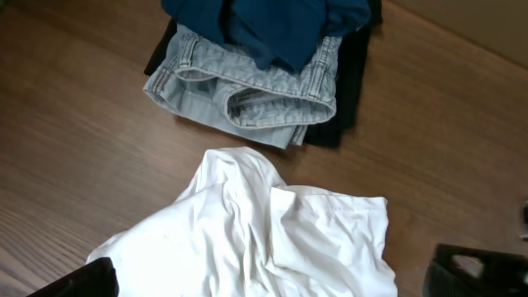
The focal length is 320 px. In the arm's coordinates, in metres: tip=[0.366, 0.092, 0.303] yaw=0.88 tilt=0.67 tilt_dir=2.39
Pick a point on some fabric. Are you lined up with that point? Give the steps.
Fabric: pixel (251, 262)
Spot straight below the gripper: (258, 241)
Offset right in the image ≈ -0.007 m
Offset up in the image ≈ -0.023 m
Image right, in the arm's axes = (cos(yaw), sin(yaw)) = (cos(0.88), sin(0.88)) = (0.637, 0.771)
Image up, in the arm's axes = (-sin(yaw), cos(yaw)) = (-0.771, 0.637)
Move = offset right × image right + offset up × image up = -0.007 × (0.637, 0.771) + (-0.023) × (-0.771, 0.637) = (0.013, -0.020) m
New position = tip + move = (0.366, 0.092) + (0.013, -0.020) = (0.379, 0.072) m
Distance to move = √(0.013² + (-0.020)²) = 0.024 m
Lined up (within 0.02 m)? 0.024 ≥ 0.02, so no
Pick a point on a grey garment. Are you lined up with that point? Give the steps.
Grey garment: pixel (208, 83)
Spot straight below the gripper: (258, 241)
Offset right in the image ≈ -0.065 m
Offset up in the image ≈ 0.185 m
Image right, in the arm's axes = (cos(yaw), sin(yaw)) = (cos(0.88), sin(0.88)) = (0.637, 0.771)
Image up, in the arm's axes = (-sin(yaw), cos(yaw)) = (-0.771, 0.637)
Move = offset right × image right + offset up × image up = -0.065 × (0.637, 0.771) + 0.185 × (-0.771, 0.637) = (-0.184, 0.068) m
New position = tip + move = (0.366, 0.092) + (-0.184, 0.068) = (0.182, 0.160) m
Distance to move = √((-0.184)² + 0.068²) = 0.196 m
Lined up (within 0.02 m)? 0.196 ≥ 0.02, so no
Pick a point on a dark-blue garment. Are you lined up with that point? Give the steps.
Dark-blue garment: pixel (268, 18)
Spot straight below the gripper: (258, 241)
Offset right in the image ≈ 0.006 m
Offset up in the image ≈ 0.238 m
Image right, in the arm's axes = (cos(yaw), sin(yaw)) = (cos(0.88), sin(0.88)) = (0.637, 0.771)
Image up, in the arm's axes = (-sin(yaw), cos(yaw)) = (-0.771, 0.637)
Move = offset right × image right + offset up × image up = 0.006 × (0.637, 0.771) + 0.238 × (-0.771, 0.637) = (-0.180, 0.156) m
New position = tip + move = (0.366, 0.092) + (-0.180, 0.156) = (0.186, 0.248) m
Distance to move = √((-0.180)² + 0.156²) = 0.238 m
Lined up (within 0.02 m)? 0.238 ≥ 0.02, so no
